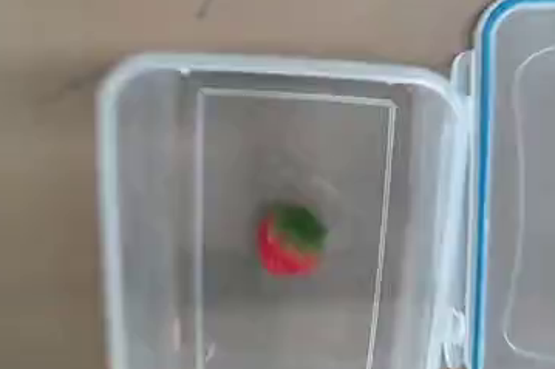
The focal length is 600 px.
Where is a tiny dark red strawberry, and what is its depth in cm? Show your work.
Pixel: (288, 238)
Endpoints: (292, 204), (292, 275)
Size in pixels = 275 - 204 = 71 px
Physical size: about 3.5 cm
Depth = focal length * physical size / size in pixels = 600 * 3.5 / 71 = 29.6 cm
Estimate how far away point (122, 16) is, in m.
0.273
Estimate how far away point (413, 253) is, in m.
0.299
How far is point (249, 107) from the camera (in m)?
0.282
